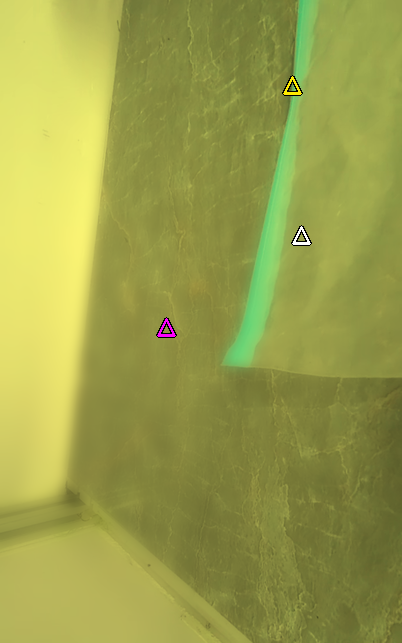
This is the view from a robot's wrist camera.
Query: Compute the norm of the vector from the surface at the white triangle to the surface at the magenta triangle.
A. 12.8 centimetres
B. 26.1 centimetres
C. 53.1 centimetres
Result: A.
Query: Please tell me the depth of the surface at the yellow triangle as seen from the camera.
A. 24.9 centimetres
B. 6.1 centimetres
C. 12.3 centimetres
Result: A.
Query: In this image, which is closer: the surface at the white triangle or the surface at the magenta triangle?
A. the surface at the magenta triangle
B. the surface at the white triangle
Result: B.
